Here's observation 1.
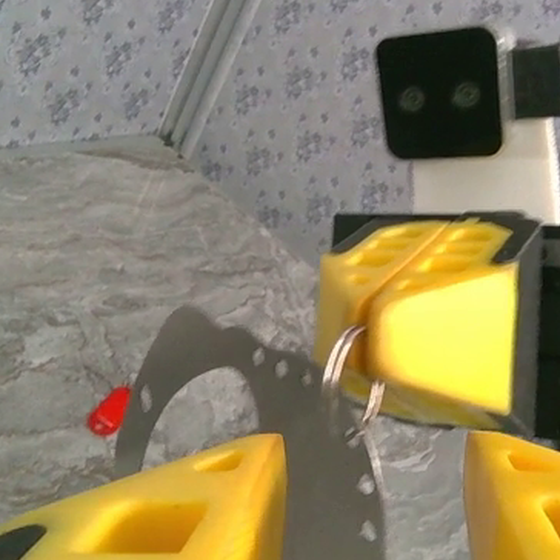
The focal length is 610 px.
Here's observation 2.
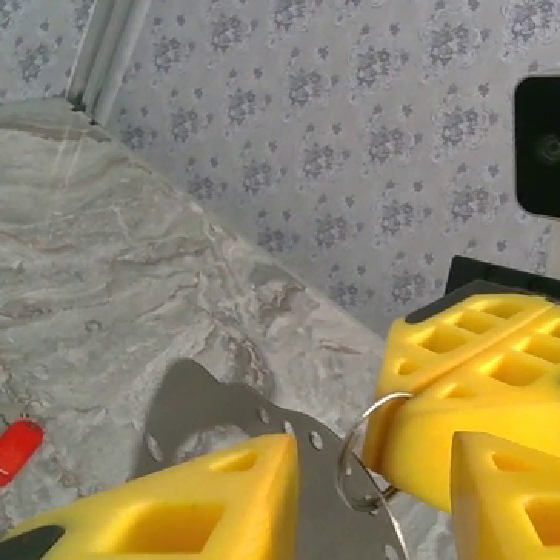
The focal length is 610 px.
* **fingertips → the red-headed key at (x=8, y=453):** 0.360 m.
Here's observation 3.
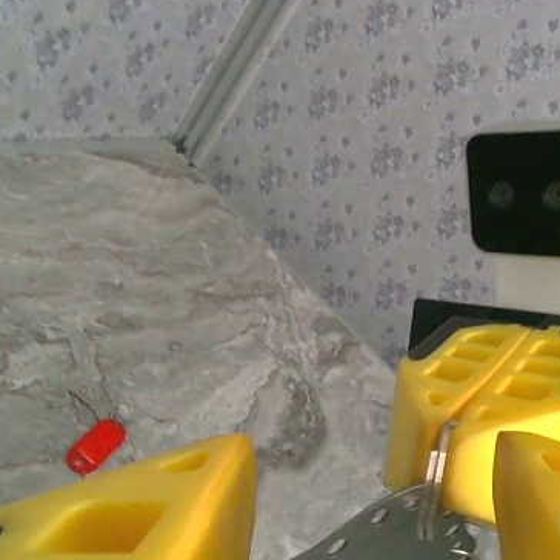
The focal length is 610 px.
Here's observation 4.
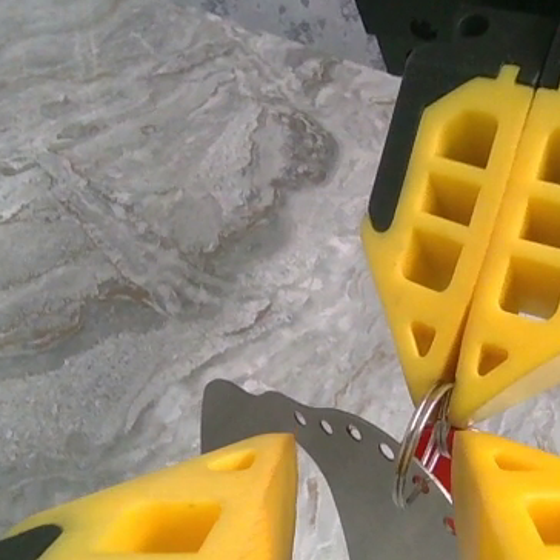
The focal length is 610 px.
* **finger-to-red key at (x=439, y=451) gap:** 0.026 m.
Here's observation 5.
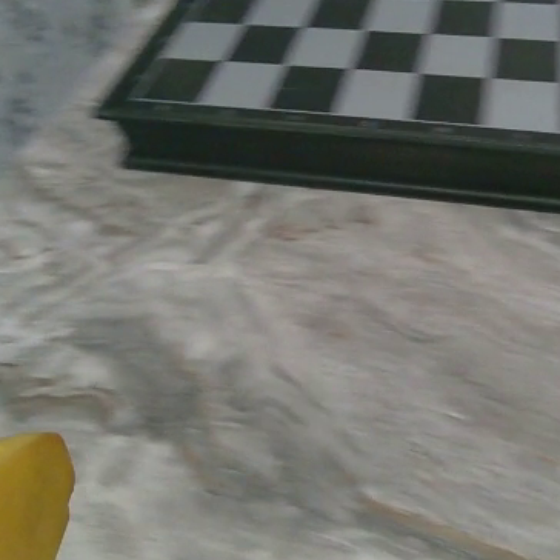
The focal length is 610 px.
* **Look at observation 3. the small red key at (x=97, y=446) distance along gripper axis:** 0.239 m.
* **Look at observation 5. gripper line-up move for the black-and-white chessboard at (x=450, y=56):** Right by 0.045 m / up by 0.017 m.
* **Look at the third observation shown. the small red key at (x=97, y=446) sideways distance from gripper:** Left by 0.187 m.
